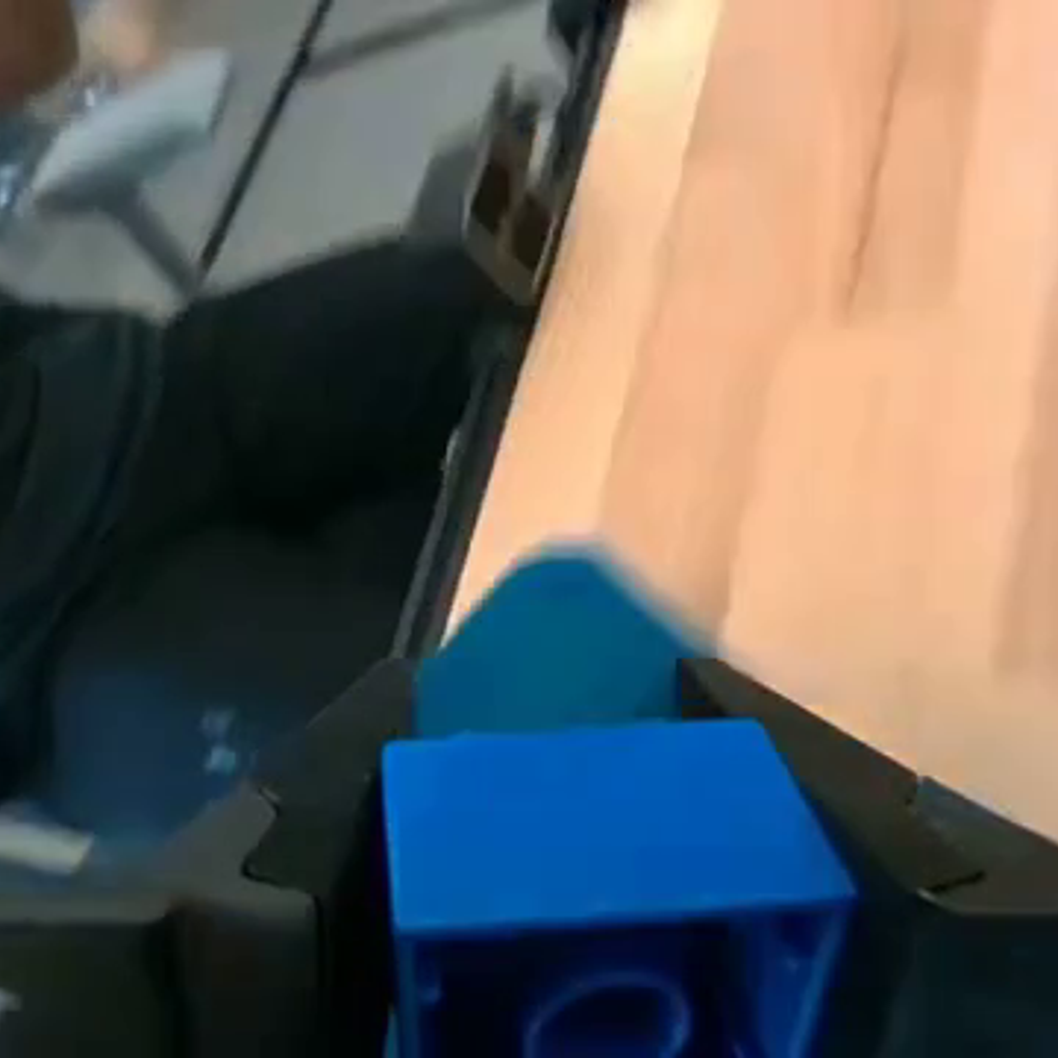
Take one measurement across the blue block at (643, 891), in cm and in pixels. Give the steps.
Actual size ≈ 3.2 cm
Edge pixels: (388, 897), (853, 887)
Size in the image = √((853 − 388)² + (897 − 887)²) = 465 px
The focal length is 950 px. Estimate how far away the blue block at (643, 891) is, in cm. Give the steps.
Depth = focal length × actual size ÷ size in the image = 950 × 3.2 ÷ 465 = 6.5 cm
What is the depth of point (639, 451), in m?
0.30
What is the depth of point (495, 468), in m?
0.34
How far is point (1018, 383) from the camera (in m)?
0.24
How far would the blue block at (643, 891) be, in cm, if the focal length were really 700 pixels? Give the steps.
Depth = focal length × actual size ÷ size in the image = 700 × 3.2 ÷ 465 = 4.8 cm
